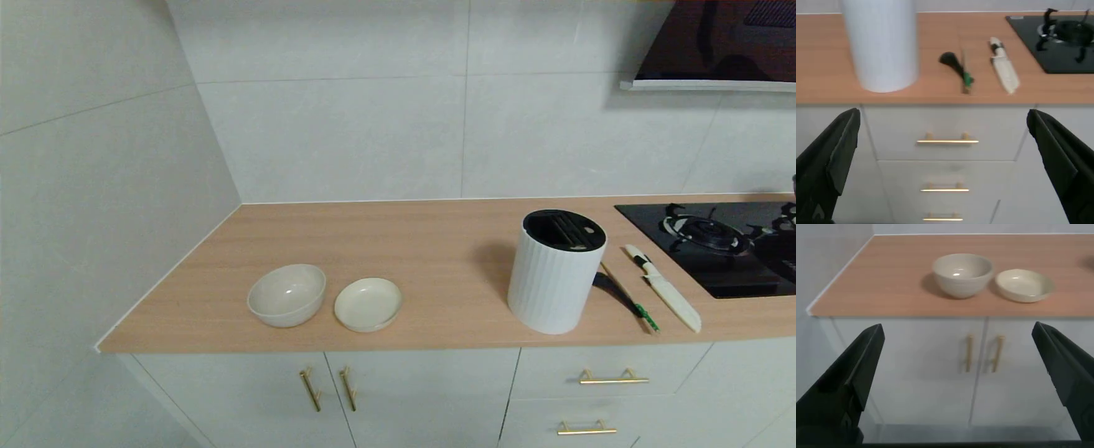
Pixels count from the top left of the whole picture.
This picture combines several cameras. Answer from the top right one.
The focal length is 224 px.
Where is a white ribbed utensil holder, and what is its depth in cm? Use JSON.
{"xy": [879, 41], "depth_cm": 38.4}
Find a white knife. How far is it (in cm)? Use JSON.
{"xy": [1004, 64], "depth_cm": 51.8}
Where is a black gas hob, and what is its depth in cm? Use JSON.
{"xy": [1084, 38], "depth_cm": 62.4}
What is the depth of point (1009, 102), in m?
0.452
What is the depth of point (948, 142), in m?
0.535
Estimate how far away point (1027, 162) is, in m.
0.602
